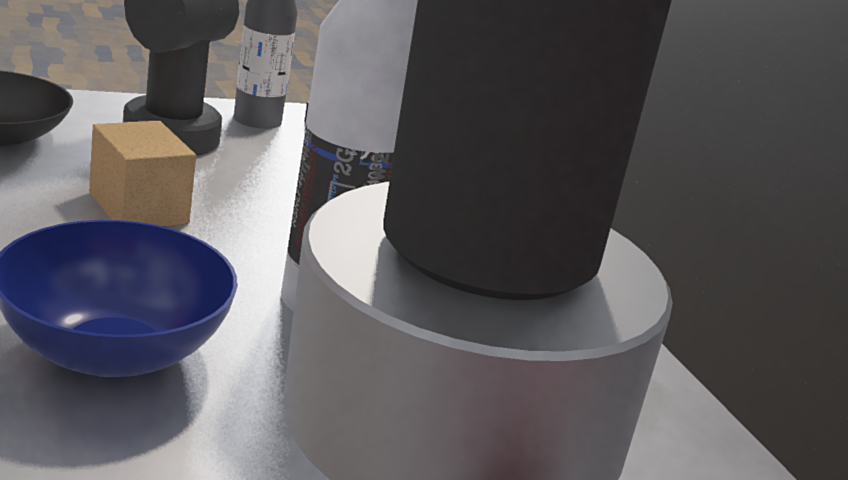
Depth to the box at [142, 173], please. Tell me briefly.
Looks like 87.0 centimetres.

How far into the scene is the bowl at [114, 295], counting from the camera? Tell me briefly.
76.6 centimetres.

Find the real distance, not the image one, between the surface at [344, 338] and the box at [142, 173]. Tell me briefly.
roughly 74.4 centimetres

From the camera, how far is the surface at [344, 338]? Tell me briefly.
Estimated at 16.9 centimetres.

